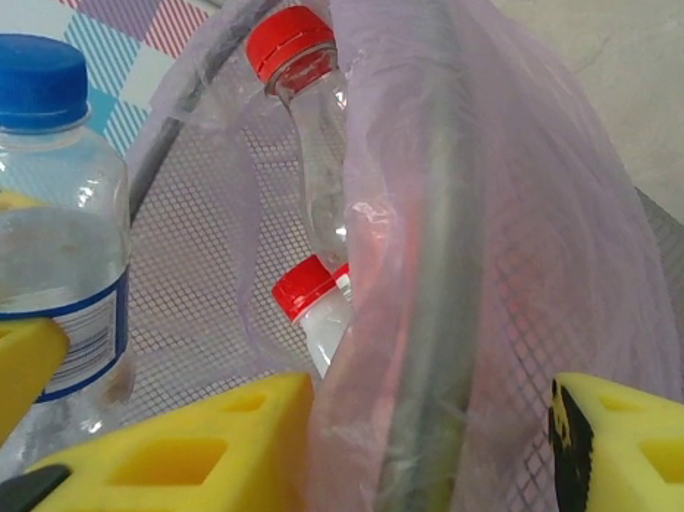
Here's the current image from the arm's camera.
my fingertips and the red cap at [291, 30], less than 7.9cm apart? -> No.
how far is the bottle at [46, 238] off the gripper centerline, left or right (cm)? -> Left: 11.0cm.
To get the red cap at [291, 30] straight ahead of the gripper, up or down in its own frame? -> Up.
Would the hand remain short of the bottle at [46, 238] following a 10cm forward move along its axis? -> No.
